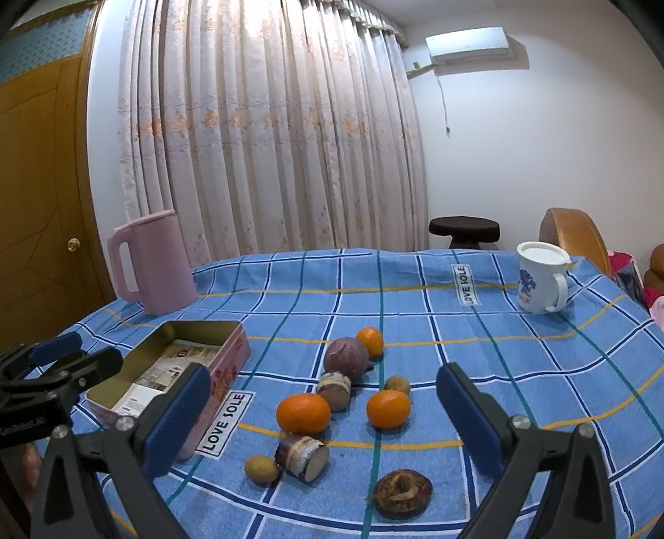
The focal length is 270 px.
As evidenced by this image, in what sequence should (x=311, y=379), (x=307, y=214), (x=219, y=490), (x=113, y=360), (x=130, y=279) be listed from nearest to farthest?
(x=113, y=360) < (x=219, y=490) < (x=311, y=379) < (x=130, y=279) < (x=307, y=214)

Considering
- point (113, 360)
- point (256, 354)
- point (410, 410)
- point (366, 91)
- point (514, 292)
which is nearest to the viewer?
point (113, 360)

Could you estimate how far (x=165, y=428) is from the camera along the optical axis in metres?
0.06

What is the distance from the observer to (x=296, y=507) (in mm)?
140

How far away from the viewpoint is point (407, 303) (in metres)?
0.44

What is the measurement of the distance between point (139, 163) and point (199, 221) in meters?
0.40

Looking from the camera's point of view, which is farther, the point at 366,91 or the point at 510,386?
the point at 366,91

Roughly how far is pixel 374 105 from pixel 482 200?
4.306 ft

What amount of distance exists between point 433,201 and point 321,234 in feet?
4.97

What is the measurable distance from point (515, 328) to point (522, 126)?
2.44 meters

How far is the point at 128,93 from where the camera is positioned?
0.72 meters

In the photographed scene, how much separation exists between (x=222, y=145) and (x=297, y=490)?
52.89 inches

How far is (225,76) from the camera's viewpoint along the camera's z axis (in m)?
1.06

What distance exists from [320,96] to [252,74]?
47.3cm

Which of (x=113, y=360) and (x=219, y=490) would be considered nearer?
(x=113, y=360)

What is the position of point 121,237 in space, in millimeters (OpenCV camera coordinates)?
(-424, -73, 425)

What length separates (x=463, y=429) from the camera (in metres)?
0.08

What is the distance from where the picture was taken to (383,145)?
2.04 metres

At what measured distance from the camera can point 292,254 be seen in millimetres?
588

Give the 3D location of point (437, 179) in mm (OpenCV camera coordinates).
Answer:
(1051, -905, 2465)

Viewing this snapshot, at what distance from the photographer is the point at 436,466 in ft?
0.53

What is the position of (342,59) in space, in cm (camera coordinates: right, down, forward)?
(9.1, -153.9, 154.6)

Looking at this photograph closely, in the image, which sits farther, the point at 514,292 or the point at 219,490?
the point at 514,292
